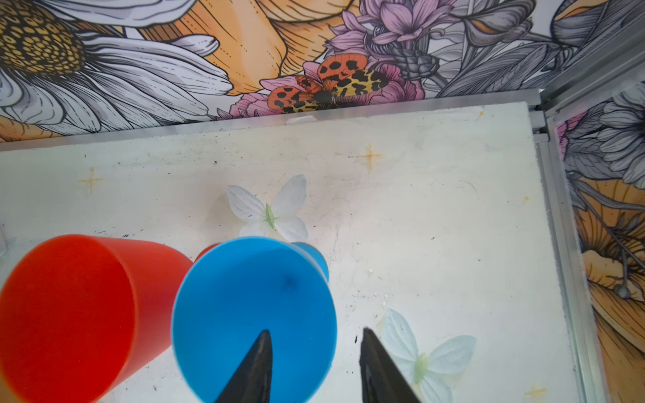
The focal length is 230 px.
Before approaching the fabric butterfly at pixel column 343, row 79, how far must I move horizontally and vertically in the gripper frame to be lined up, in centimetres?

Go 3 centimetres right and 10 centimetres up.

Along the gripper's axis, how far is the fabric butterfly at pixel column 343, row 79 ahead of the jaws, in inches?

Roughly 9 inches ahead of the tips.

